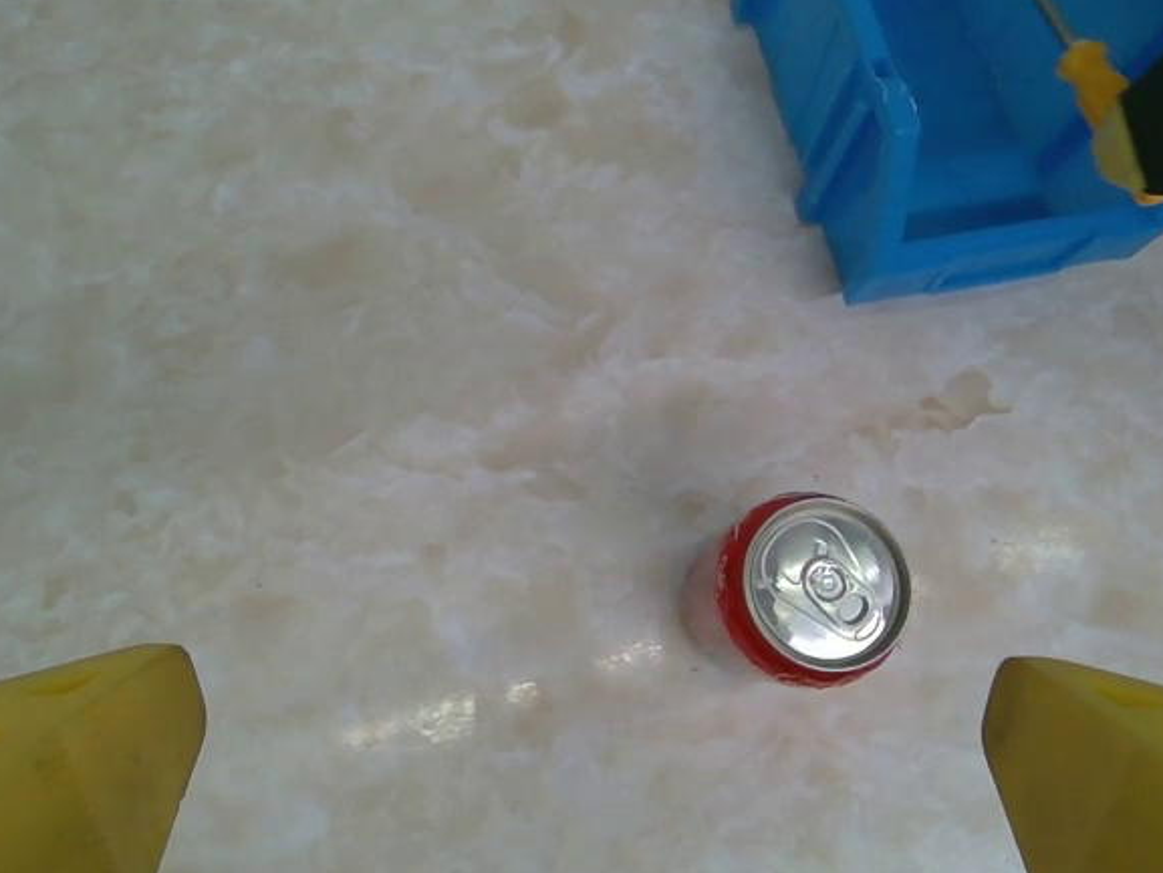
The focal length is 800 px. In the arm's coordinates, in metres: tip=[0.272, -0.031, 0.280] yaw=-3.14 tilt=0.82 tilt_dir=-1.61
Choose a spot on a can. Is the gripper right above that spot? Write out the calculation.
Can: pixel (795, 599)
Going straight down, the gripper lands at: (563, 699)
Offset right in the image ≈ 0.071 m
Offset up in the image ≈ 0.030 m
Image right, in the arm's axes = (cos(yaw), sin(yaw)) = (cos(-3.14), sin(-3.14)) = (-1.000, -0.002)
Image up, in the arm's axes = (-sin(yaw), cos(yaw)) = (0.002, -1.000)
Move = offset right × image right + offset up × image up = 0.071 × (-1.000, -0.002) + 0.030 × (0.002, -1.000) = (-0.071, -0.030) m
Goal = tip + move = (0.272, -0.031) + (-0.071, -0.030) = (0.201, -0.061) m
Distance to move = √((-0.071)² + (-0.030)²) = 0.077 m
Lined up (within 0.02 m)? 0.077 ≥ 0.02, so no
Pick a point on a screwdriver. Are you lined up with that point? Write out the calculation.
Screwdriver: pixel (1087, 69)
Going straight down, the gripper lands at: (563, 699)
Offset right in the image ≈ 0.195 m
Offset up in the image ≈ 0.230 m
Image right, in the arm's axes = (cos(yaw), sin(yaw)) = (cos(-3.14), sin(-3.14)) = (-1.000, -0.002)
Image up, in the arm's axes = (-sin(yaw), cos(yaw)) = (0.002, -1.000)
Move = offset right × image right + offset up × image up = 0.195 × (-1.000, -0.002) + 0.230 × (0.002, -1.000) = (-0.195, -0.230) m
Goal = tip + move = (0.272, -0.031) + (-0.195, -0.230) = (0.077, -0.261) m
Distance to move = √((-0.195)² + (-0.230)²) = 0.302 m
Lined up (within 0.02 m)? 0.302 ≥ 0.02, so no
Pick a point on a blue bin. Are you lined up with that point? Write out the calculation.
Blue bin: pixel (938, 134)
Going straight down, the gripper lands at: (563, 699)
Offset right in the image ≈ 0.204 m
Offset up in the image ≈ 0.301 m
Image right, in the arm's axes = (cos(yaw), sin(yaw)) = (cos(-3.14), sin(-3.14)) = (-1.000, -0.002)
Image up, in the arm's axes = (-sin(yaw), cos(yaw)) = (0.002, -1.000)
Move = offset right × image right + offset up × image up = 0.204 × (-1.000, -0.002) + 0.301 × (0.002, -1.000) = (-0.203, -0.301) m
Goal = tip + move = (0.272, -0.031) + (-0.203, -0.301) = (0.069, -0.332) m
Distance to move = √((-0.203)² + (-0.301)²) = 0.363 m
Lined up (within 0.02 m)? 0.363 ≥ 0.02, so no
